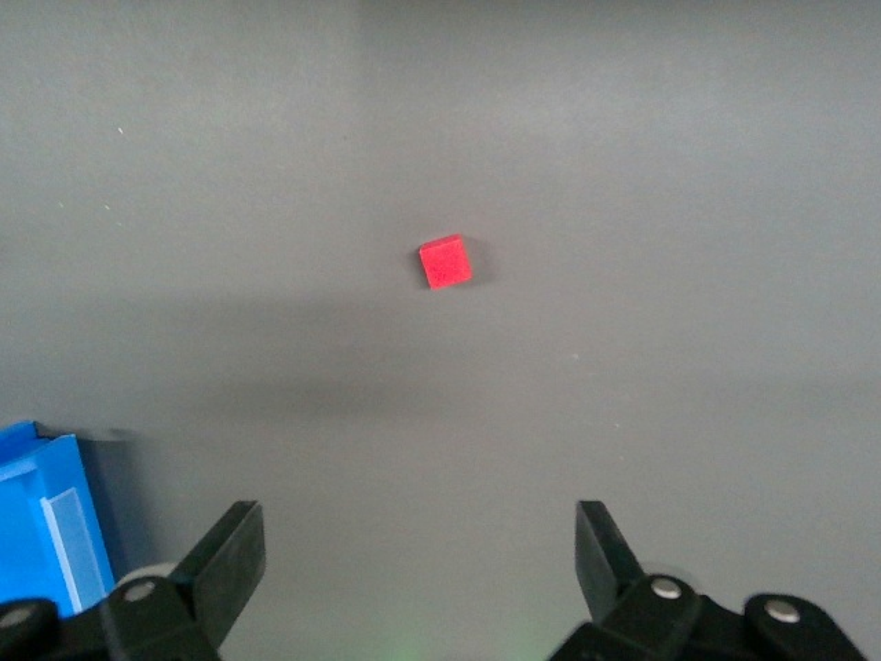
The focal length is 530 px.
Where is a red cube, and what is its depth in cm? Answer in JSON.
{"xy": [443, 263], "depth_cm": 46.9}
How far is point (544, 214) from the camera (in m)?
0.471
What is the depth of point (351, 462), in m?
0.553
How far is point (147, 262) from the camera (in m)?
0.494
